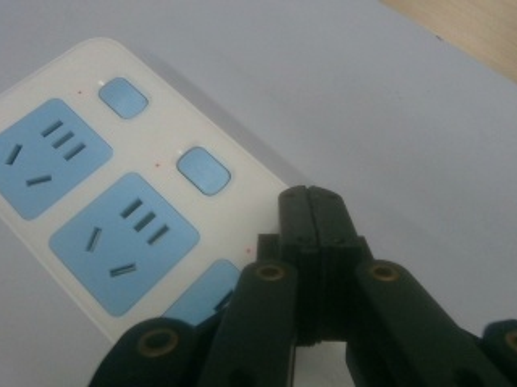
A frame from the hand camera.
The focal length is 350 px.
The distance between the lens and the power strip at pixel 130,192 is 11.3 cm.
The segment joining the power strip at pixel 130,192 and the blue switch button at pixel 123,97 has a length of 3.7 cm.
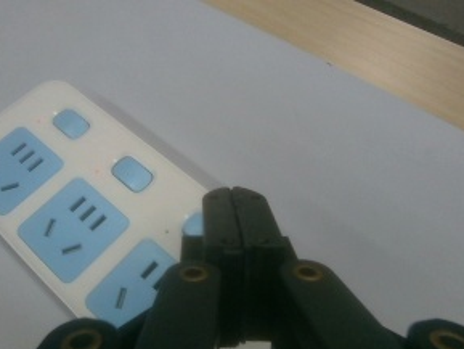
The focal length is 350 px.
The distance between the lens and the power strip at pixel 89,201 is 14.5 cm.
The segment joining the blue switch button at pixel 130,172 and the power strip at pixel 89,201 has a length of 2.1 cm.
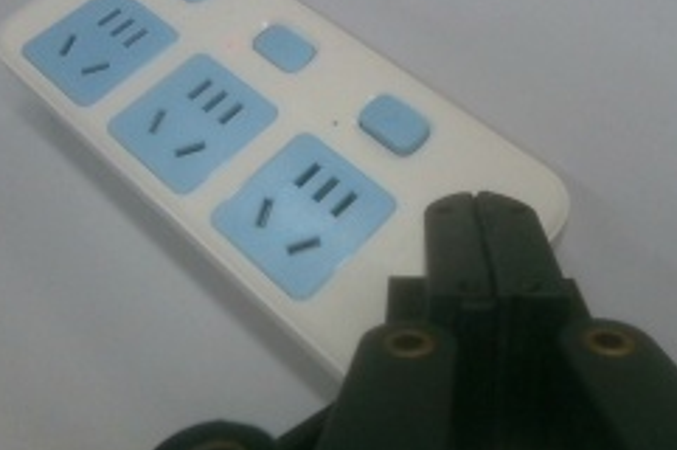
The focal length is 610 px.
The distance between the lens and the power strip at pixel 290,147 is 15.6 cm.
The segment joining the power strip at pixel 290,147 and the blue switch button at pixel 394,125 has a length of 2.7 cm.
